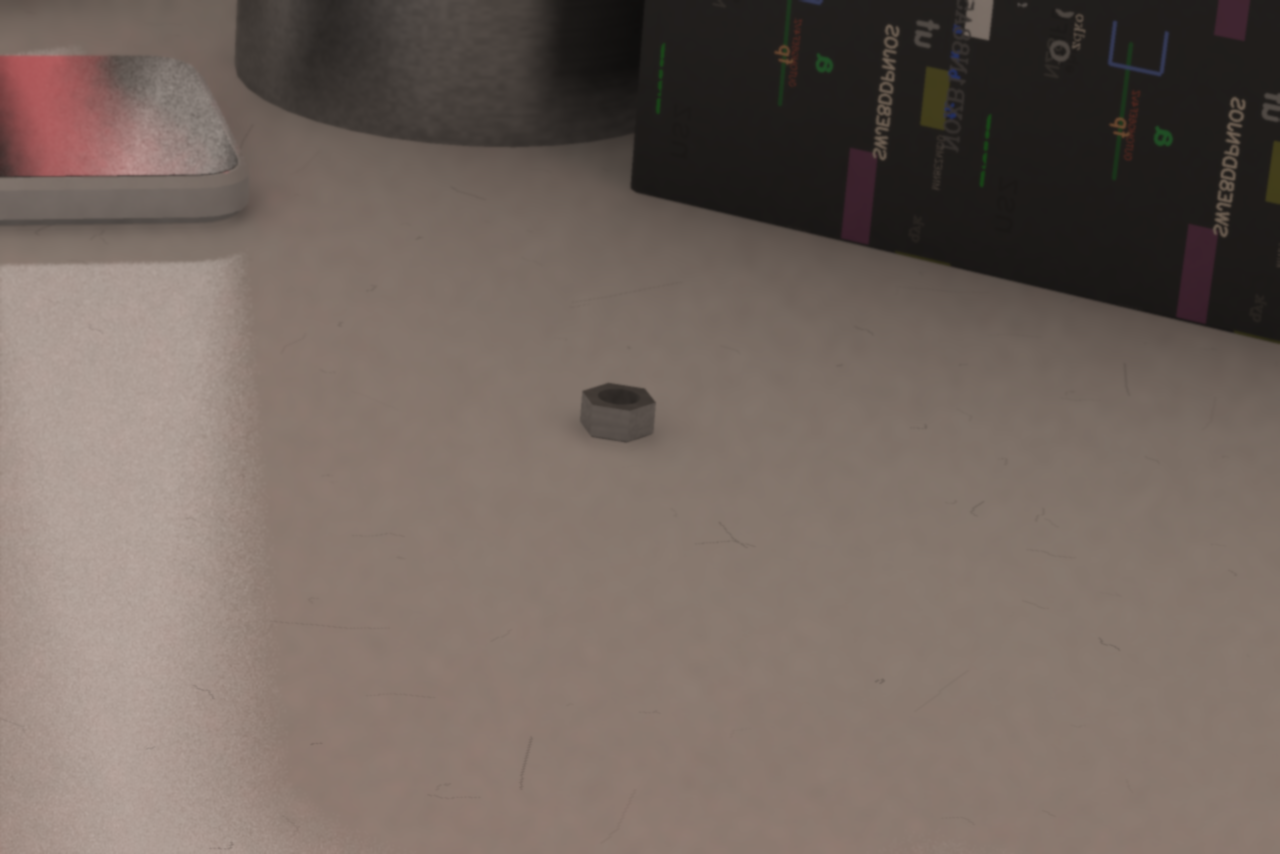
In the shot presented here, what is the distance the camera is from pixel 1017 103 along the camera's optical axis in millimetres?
639

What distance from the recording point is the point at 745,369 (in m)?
0.603

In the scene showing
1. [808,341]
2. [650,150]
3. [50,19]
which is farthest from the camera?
[50,19]

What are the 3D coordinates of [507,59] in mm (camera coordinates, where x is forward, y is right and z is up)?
(690, -23, 64)

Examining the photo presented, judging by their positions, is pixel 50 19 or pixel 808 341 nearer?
pixel 808 341

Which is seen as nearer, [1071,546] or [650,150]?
[1071,546]

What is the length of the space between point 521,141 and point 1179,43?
0.129 meters

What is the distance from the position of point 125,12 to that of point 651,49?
0.135 m

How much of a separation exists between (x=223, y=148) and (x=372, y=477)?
121 millimetres

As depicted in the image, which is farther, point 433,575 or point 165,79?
point 165,79

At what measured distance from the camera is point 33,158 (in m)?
0.645

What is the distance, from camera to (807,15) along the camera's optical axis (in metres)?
0.652

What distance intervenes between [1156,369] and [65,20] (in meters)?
0.240

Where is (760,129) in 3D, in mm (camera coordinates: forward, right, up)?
(662, 20, 50)

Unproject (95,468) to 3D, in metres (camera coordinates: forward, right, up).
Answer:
(0.549, -0.076, -0.006)

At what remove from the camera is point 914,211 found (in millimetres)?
654

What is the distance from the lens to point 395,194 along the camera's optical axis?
66.8 centimetres

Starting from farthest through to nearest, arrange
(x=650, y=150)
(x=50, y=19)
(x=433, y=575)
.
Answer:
(x=50, y=19), (x=650, y=150), (x=433, y=575)

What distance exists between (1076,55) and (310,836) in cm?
23.4

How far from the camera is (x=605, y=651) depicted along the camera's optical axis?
0.506 m

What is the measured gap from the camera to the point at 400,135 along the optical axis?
2.281ft

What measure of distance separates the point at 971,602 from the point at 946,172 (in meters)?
0.137

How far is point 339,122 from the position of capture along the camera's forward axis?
2.293 ft
